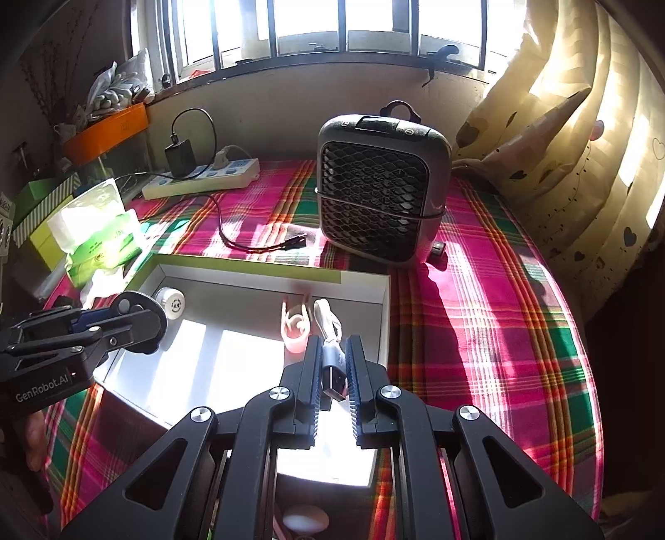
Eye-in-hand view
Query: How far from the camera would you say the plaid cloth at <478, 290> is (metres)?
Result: Approx. 0.223 meters
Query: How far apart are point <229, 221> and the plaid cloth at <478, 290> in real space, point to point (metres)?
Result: Approx. 0.310 meters
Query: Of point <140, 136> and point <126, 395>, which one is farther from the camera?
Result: Point <140, 136>
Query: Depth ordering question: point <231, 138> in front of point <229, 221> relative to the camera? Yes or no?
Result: No
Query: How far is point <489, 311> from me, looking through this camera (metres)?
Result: Approx. 0.204 meters
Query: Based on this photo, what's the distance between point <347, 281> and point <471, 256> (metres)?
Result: Approx. 0.158 meters
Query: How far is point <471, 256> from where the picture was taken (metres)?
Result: Approx. 0.258 meters
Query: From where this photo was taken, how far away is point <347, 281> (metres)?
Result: Approx. 0.204 meters
